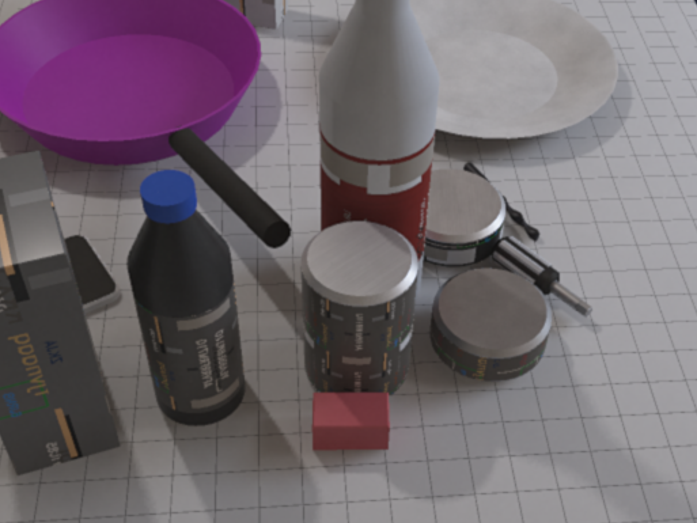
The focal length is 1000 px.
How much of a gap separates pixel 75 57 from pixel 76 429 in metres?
0.448

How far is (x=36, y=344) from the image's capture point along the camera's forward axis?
0.571 meters

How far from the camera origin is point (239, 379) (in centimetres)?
67.2

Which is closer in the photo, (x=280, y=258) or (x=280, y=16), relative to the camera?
(x=280, y=258)

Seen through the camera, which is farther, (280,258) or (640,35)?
(640,35)

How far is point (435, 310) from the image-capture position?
705mm

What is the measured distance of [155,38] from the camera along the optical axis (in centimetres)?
98.5

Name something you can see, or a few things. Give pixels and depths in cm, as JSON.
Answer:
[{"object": "can", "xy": [358, 307], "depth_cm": 61.1}, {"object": "bottle", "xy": [186, 304], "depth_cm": 58.8}, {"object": "screwdriver", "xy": [535, 272], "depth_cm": 74.9}]

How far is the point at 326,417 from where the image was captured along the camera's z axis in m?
0.646

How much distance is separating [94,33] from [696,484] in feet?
2.237

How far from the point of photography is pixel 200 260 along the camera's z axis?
1.904ft

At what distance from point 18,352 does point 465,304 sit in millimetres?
300

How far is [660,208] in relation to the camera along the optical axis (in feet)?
2.729

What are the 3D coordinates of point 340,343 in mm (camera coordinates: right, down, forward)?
(-5, 52, 637)

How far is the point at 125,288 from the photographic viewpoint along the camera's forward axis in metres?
0.761

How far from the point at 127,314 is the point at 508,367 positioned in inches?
11.05

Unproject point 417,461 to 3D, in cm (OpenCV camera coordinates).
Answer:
(4.6, 13.2, 65.5)
